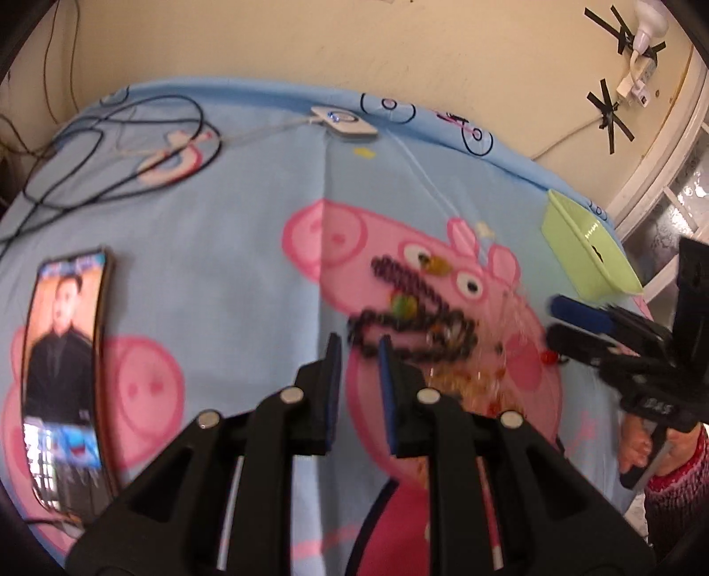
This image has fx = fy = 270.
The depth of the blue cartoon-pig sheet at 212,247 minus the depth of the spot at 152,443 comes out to 7.2 cm.
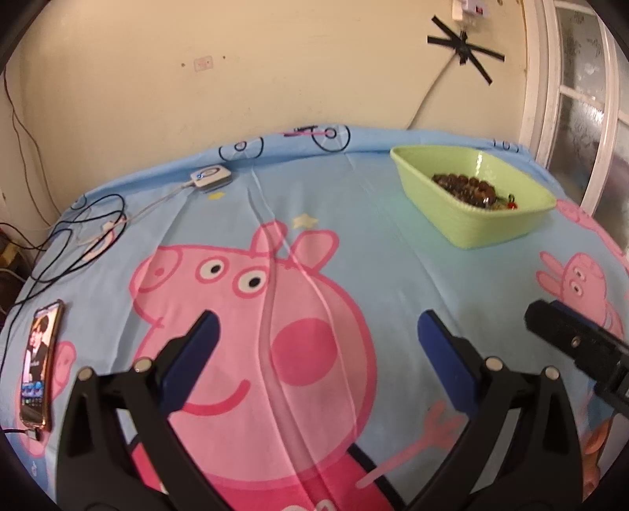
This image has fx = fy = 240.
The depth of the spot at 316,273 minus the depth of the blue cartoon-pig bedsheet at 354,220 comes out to -5.2 cm.
